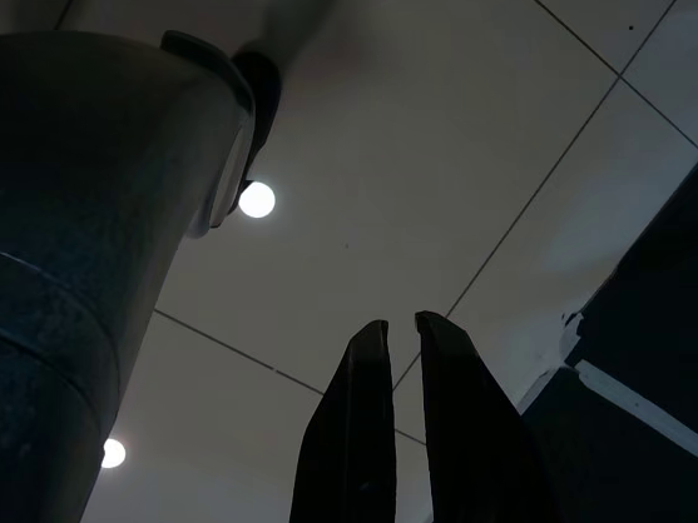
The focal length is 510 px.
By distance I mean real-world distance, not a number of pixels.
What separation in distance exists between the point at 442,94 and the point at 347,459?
56.7 cm

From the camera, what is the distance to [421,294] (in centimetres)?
65.3

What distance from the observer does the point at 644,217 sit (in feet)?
2.16

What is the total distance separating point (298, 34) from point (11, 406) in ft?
1.76

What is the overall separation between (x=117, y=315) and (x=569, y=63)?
0.63 metres

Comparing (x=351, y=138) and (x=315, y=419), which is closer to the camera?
(x=315, y=419)

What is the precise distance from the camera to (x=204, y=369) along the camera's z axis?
2.136 feet

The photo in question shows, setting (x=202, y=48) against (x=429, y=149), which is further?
(x=429, y=149)

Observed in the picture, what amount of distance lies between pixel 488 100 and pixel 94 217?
569mm

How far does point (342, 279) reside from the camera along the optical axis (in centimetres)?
63.6

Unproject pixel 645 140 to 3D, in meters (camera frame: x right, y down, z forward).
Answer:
(0.376, -0.153, 0.628)

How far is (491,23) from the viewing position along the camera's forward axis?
0.56 metres

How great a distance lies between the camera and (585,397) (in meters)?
0.70

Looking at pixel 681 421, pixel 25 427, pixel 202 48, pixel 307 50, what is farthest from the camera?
pixel 681 421

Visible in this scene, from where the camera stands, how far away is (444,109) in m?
0.59

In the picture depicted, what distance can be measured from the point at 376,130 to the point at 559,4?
9.92 inches

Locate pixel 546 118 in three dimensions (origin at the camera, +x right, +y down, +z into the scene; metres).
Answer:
(0.241, -0.174, 0.606)

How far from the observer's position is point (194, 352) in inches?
25.38

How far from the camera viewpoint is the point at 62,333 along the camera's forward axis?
0.08 metres

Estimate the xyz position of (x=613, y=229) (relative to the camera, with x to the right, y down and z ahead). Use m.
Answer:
(0.348, -0.042, 0.658)

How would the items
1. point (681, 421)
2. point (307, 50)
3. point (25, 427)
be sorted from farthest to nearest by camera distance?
point (681, 421)
point (307, 50)
point (25, 427)

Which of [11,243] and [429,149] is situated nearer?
[11,243]

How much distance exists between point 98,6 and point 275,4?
0.18 meters
